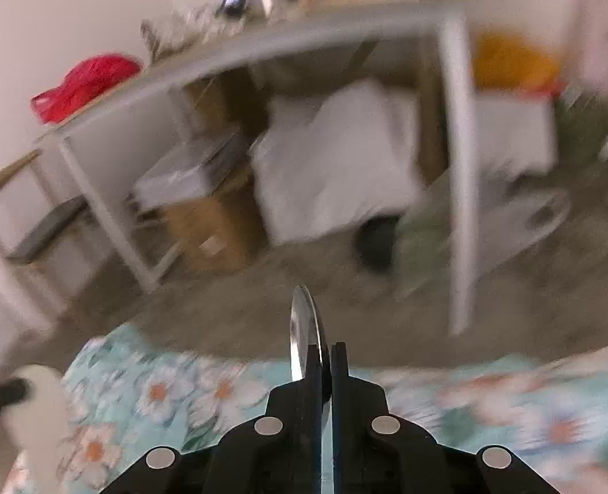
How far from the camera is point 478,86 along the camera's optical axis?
1231mm

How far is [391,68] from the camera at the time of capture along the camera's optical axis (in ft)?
4.367

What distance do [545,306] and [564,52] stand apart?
4.256 feet

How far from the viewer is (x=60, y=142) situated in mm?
896

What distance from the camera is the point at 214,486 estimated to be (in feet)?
0.182

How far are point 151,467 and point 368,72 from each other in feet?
4.991

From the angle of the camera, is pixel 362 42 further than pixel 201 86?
No

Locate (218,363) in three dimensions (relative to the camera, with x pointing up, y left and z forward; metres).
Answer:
(-0.099, 0.075, 0.288)

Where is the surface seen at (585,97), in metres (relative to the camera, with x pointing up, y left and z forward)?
(0.655, -1.137, 1.011)

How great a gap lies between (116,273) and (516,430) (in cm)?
164.8

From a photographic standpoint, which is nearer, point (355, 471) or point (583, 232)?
point (355, 471)

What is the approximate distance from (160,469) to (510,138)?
4.516 feet

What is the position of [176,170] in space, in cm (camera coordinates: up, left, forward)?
(24.2, 40.1, 103.5)

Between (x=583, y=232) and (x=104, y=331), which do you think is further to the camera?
(x=104, y=331)

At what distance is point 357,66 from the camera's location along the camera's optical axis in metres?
1.338

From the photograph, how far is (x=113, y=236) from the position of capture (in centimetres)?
111.4

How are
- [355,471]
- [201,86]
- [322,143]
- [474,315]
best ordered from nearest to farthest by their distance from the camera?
1. [355,471]
2. [474,315]
3. [322,143]
4. [201,86]

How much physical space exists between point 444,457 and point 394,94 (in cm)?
117.3

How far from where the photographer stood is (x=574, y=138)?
110.1 cm

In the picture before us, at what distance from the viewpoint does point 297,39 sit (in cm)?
48.6

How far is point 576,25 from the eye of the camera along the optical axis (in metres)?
0.991

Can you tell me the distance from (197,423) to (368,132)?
3.394 ft

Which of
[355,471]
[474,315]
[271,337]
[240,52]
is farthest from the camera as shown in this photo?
[271,337]
